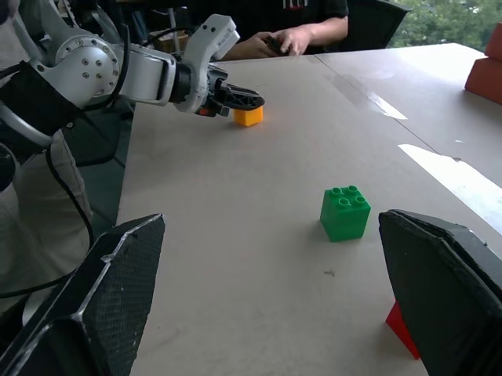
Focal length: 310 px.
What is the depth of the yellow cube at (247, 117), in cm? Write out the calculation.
Physical size ~ 4.2 cm
Endpoints: (234, 119), (262, 115)
Size in the image = sqrt((262 - 234)**2 + (119 - 115)**2) = 28 px
Depth = focal length * physical size / size in the image = 310 * 4.2 / 28 = 46.5 cm
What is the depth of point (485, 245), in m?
0.069
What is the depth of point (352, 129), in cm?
42.8
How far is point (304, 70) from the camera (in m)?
0.624
